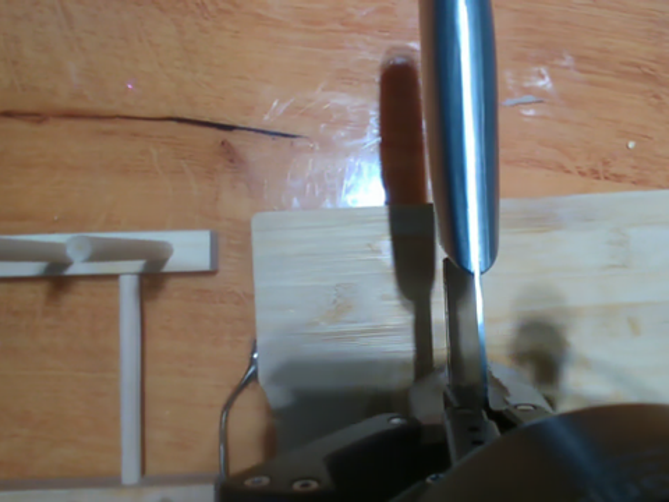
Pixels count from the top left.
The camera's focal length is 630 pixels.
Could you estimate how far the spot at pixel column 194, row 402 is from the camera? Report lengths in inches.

Approx. 12.3in.

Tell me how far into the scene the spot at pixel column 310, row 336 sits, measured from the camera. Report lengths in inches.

Approx. 11.7in.

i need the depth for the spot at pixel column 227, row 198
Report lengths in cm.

Approx. 31.8cm.

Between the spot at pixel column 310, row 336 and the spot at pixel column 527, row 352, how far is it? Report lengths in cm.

Approx. 10.4cm.

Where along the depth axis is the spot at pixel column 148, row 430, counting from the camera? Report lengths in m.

Approx. 0.313m.

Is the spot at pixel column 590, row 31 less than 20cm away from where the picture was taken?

No.

